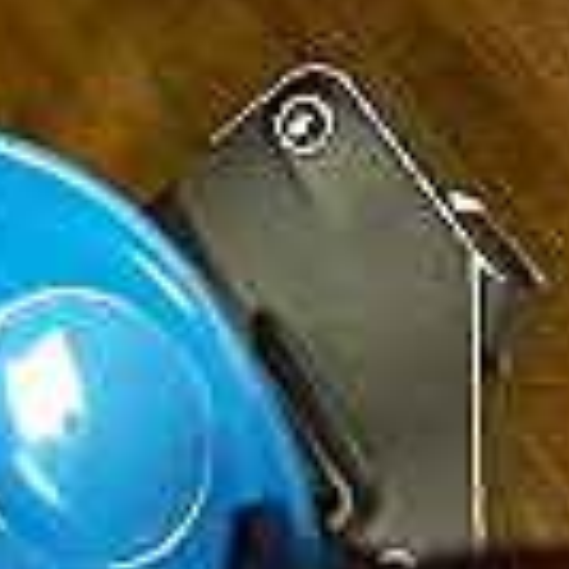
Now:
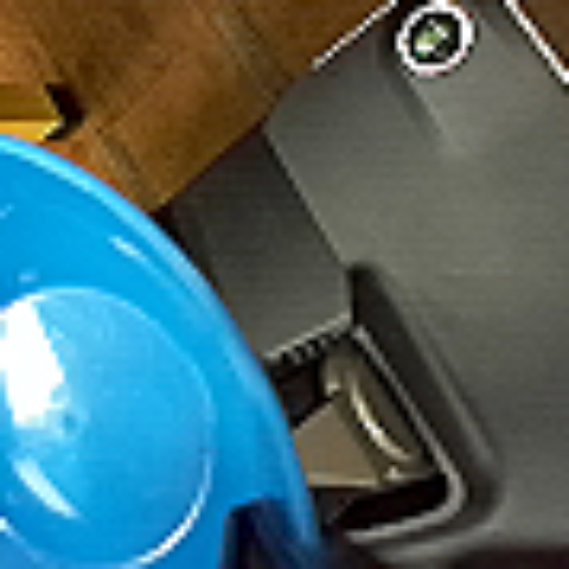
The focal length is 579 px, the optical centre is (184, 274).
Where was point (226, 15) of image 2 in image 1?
[144, 79]
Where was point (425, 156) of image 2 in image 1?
[305, 219]
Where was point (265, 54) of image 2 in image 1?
[179, 114]
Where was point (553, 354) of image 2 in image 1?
[412, 381]
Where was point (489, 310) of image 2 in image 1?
[362, 346]
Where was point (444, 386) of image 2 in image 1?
[331, 412]
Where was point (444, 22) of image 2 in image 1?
[311, 112]
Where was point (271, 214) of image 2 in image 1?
hidden
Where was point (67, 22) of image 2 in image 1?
out of view
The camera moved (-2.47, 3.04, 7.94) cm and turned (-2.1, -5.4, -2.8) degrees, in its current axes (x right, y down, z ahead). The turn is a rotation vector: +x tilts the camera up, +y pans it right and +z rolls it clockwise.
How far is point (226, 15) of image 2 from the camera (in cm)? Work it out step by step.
In image 1: (144, 79)
Lens distortion: small
Without the rotation = (144, 79) rotated by (2.1, 5.4, 2.8) degrees = (209, 55)
Parallax in y = 55 - 15 = 40 px
Pixels from centre = 55 - 274 = -219 px
Depth = (focal length × move down - pixels from centre × move ahead) / parallax = (579 × 3.04 - (-219) × 7.94) / 40 = (1760.16 - (-1738.86)) / 40 = 3499.02 / 40 = 87.5 cm
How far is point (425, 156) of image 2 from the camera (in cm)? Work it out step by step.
In image 1: (305, 219)
Lens distortion: small
Without the rotation = (305, 219) rotated by (2.1, 5.4, 2.8) degrees = (367, 203)
Parallax in x = 367 - 425 = -58 px
Pixels from centre = 367 - 184 = 183 px
Depth = (focal length × move right - pixels from centre × move ahead) / parallax = (579 × (-2.47) - 183 × 7.94) / (-58) = (-1430.13 - 1453.02) / (-58) = -2883.15 / (-58) = 49.7 cm
